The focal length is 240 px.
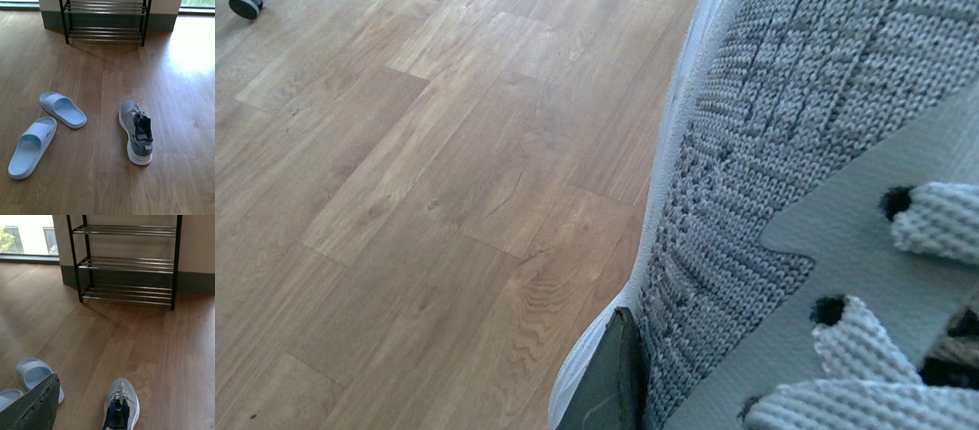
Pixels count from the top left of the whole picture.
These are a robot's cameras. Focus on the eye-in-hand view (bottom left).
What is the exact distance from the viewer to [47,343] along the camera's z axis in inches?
40.15

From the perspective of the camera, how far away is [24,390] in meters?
0.797

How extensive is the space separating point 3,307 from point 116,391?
92.8 cm

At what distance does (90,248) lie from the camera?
1.381 metres

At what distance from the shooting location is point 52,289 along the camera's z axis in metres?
1.501

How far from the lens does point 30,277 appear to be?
1.712 metres

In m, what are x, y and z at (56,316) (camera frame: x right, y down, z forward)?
(-0.244, -0.030, 1.213)

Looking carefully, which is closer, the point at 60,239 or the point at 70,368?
the point at 70,368

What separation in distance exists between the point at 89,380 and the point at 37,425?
0.745 meters

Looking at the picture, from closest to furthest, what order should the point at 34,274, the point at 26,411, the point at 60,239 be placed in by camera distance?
the point at 26,411, the point at 60,239, the point at 34,274

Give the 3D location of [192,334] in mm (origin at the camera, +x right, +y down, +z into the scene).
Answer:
(361, 52, 982)

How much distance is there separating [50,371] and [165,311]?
25.41 inches

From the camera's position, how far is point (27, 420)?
0.077 meters

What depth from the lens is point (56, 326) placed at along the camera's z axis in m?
1.128

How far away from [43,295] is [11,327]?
0.352 metres

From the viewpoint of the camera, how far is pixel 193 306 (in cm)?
119.9

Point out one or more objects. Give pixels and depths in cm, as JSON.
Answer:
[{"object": "rack", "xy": [174, 270], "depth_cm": 116.7}]

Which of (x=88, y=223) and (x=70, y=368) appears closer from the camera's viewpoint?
(x=70, y=368)
